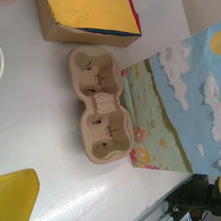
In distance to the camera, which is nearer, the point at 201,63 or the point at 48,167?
the point at 201,63

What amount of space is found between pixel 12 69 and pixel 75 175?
8.15 inches

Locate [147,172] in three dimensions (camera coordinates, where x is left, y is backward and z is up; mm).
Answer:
(-89, -429, -150)

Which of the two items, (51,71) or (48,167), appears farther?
(51,71)

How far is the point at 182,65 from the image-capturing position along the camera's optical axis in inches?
9.99

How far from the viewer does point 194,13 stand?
27.67 inches

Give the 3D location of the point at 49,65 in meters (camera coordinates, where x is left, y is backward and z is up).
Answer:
(0.110, -0.336, 0.080)

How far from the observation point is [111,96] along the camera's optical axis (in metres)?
0.345

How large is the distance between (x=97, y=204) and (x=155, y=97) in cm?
22.8

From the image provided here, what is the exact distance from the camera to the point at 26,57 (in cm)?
31.6

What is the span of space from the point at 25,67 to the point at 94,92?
121 mm

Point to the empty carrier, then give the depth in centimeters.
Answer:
[100, 106], 32.4 centimeters

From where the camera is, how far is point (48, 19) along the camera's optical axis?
1.006ft

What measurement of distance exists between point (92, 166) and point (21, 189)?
0.909 ft

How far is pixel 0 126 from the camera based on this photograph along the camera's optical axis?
0.279 m

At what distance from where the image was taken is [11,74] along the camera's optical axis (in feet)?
0.980

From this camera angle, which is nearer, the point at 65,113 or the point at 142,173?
the point at 65,113

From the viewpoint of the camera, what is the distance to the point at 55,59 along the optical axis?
1.127ft
